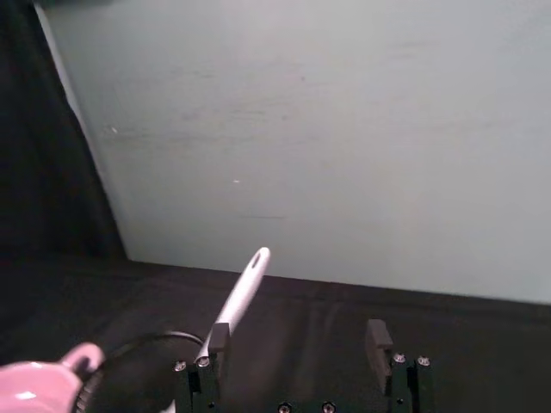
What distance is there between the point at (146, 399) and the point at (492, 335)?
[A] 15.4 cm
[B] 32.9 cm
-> B
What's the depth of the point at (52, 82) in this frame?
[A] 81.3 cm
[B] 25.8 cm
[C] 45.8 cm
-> A
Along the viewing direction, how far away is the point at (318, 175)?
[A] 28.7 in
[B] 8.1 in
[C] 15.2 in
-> A
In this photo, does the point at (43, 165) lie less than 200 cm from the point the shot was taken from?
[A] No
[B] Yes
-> B
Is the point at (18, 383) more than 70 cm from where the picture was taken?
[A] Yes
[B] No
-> B
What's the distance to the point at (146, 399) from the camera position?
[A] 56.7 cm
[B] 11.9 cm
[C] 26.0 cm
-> C
